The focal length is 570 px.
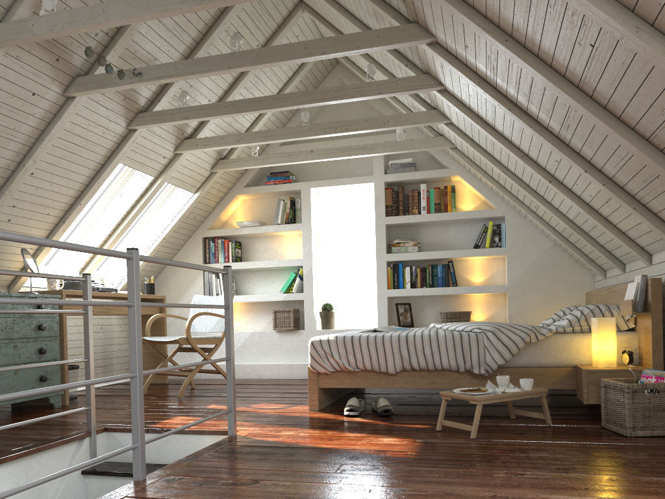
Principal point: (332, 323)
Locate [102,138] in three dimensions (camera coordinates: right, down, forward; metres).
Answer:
(-1.51, -1.22, 3.76)

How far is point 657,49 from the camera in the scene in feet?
4.74

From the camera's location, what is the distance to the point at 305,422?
307 centimetres

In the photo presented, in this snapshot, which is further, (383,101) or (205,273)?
(205,273)

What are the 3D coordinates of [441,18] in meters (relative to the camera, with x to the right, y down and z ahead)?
(0.47, -1.31, 2.46)

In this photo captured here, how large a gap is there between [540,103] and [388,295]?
2.82 meters

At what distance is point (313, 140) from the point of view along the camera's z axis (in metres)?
5.52

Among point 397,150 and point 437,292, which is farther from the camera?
point 437,292

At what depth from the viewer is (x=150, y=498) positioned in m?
1.82

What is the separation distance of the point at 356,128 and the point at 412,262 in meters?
1.60

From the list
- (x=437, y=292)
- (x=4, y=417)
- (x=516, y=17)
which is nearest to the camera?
(x=516, y=17)

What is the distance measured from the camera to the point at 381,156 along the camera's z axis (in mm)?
5148

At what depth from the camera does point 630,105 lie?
6.14ft

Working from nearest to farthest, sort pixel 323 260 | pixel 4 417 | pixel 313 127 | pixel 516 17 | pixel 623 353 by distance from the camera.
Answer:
pixel 516 17, pixel 623 353, pixel 4 417, pixel 313 127, pixel 323 260

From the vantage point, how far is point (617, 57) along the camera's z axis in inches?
66.5

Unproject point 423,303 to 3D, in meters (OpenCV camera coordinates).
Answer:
(0.84, -0.18, 5.27)

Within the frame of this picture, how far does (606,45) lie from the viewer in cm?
168

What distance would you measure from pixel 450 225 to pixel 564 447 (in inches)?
125

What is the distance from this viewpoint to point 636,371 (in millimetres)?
2761

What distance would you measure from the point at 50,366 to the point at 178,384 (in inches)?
56.2

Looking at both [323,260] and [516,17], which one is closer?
[516,17]

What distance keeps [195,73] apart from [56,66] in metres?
0.77

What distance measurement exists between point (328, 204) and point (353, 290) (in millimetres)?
873
